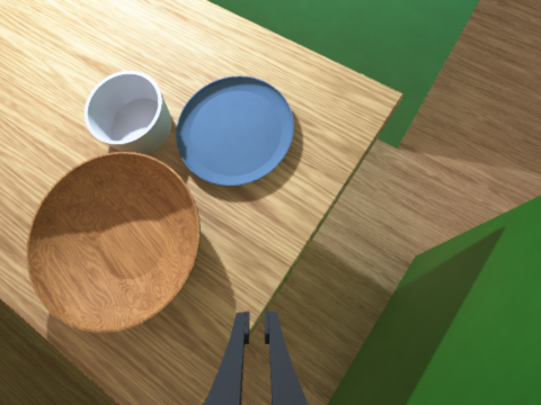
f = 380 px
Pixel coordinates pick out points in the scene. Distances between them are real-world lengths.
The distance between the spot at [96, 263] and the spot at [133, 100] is 23.5 centimetres.
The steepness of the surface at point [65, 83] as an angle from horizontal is 0 deg.
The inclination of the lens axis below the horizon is 74 deg.
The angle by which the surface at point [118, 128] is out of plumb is 90 deg.
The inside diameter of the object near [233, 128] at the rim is 15.5 centimetres.
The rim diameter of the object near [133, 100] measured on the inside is 9.6 centimetres.
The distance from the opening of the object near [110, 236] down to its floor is 5.4 centimetres.
